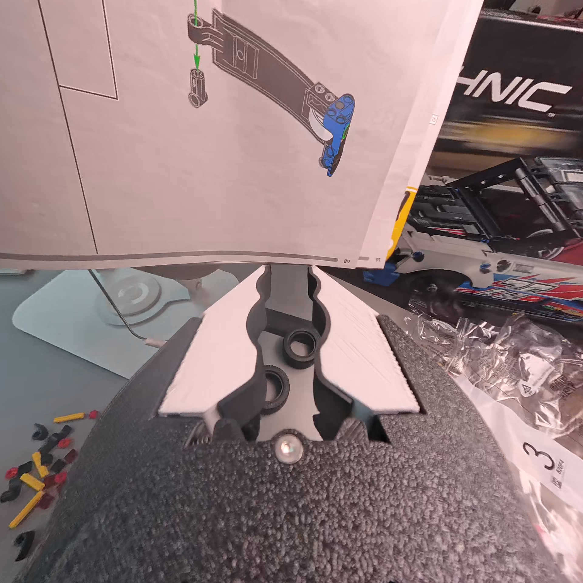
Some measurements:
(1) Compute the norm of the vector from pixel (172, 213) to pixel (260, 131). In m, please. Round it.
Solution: About 0.05 metres.
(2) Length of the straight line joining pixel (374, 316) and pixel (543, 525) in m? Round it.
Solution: Best guess: 0.22 metres.
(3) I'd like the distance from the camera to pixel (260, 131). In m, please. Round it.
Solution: Its depth is about 0.10 metres.
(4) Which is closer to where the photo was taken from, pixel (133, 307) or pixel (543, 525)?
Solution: Closer: pixel (543, 525)
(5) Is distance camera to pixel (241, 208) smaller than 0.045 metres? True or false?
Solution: False
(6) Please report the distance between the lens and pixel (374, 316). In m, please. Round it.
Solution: I'd estimate 0.10 metres.
